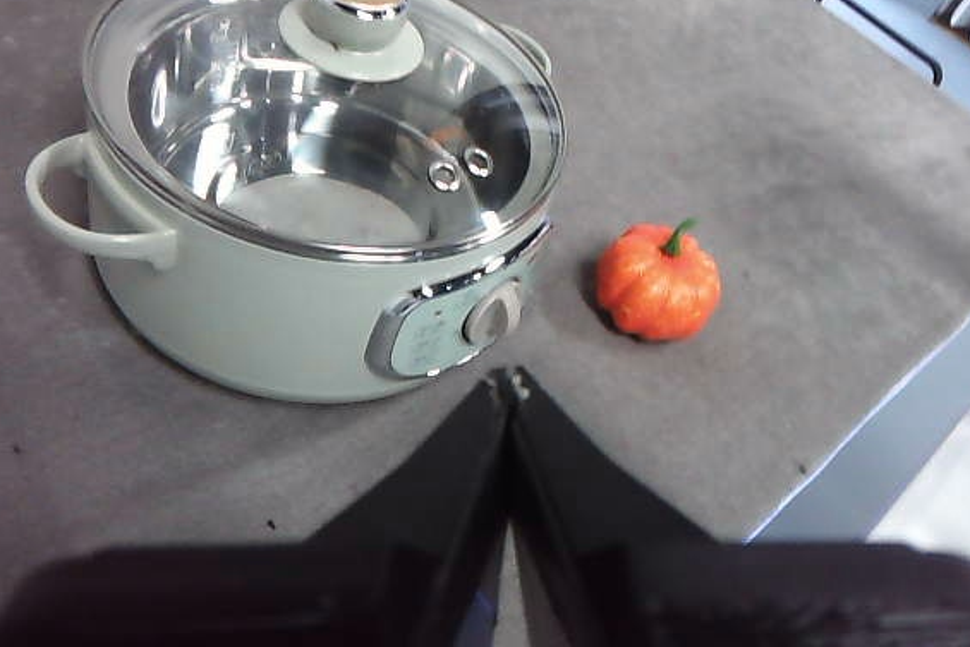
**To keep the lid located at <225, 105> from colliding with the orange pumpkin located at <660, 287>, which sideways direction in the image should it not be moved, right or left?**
Right

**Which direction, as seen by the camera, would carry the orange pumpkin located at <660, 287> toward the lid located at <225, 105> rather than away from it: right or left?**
Left

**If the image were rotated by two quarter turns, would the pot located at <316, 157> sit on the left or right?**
Right

